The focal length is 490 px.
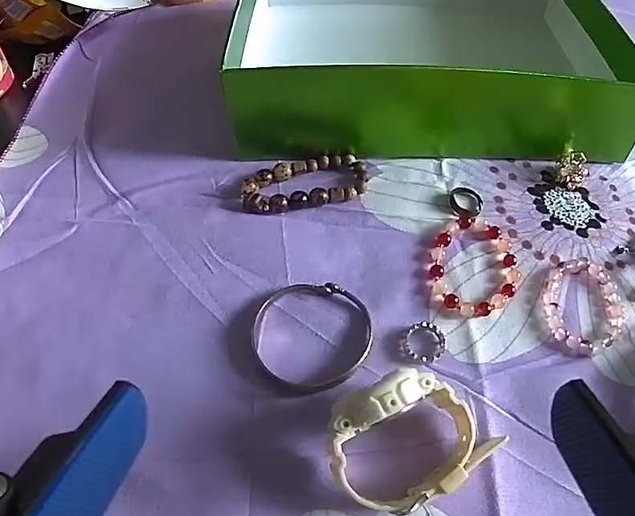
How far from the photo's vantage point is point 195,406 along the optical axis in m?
0.228

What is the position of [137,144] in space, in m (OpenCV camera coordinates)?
(-0.126, -0.078, 0.321)

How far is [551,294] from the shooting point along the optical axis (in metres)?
0.249

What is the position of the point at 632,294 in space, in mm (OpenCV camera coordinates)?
(186, 23, 248)

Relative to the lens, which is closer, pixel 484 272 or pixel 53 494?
pixel 53 494

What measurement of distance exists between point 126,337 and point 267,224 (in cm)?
10.2

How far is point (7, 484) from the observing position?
0.068m

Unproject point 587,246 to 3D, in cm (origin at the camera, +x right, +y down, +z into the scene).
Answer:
(16.3, -0.6, 26.7)

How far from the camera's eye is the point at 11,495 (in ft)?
0.218

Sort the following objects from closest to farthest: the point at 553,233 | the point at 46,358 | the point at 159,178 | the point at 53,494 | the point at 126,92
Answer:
the point at 53,494 < the point at 46,358 < the point at 553,233 < the point at 159,178 < the point at 126,92

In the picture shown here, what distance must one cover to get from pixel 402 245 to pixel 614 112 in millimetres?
163

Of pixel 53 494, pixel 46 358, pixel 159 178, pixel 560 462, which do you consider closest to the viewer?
pixel 53 494

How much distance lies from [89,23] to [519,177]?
1.370ft

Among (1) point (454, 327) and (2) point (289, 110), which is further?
(2) point (289, 110)

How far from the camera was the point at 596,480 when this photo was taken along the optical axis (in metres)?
0.083

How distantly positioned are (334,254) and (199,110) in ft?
0.514

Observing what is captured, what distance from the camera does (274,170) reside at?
0.296 m

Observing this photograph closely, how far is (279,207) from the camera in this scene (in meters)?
0.282

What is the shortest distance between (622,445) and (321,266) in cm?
20.1

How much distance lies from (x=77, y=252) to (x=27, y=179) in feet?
0.288

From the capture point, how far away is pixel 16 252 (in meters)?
0.278

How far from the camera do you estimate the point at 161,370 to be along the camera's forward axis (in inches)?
9.35
